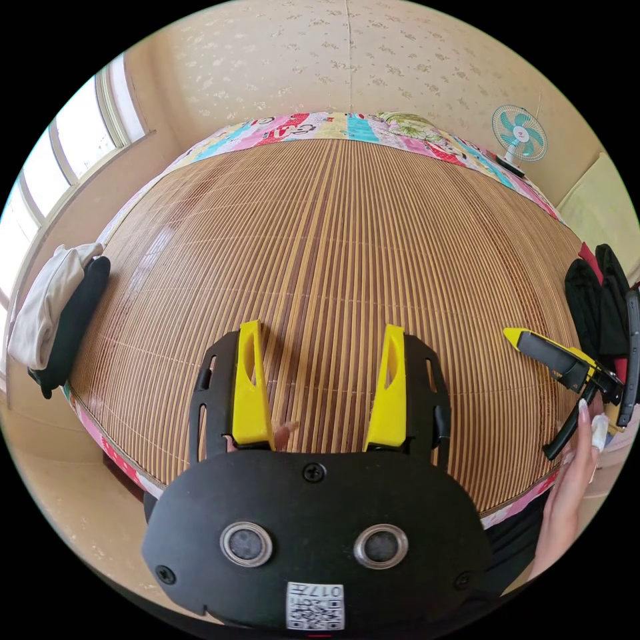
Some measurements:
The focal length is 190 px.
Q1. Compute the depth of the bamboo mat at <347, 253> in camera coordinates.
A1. 0.177 m.

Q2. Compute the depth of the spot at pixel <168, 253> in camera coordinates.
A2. 0.195 m.

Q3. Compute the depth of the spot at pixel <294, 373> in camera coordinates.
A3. 0.132 m.

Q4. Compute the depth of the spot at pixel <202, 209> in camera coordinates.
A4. 0.231 m.

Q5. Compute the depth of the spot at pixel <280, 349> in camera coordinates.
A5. 0.139 m.

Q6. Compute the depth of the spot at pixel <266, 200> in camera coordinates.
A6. 0.224 m.

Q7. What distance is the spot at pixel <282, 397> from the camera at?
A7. 0.125 m.

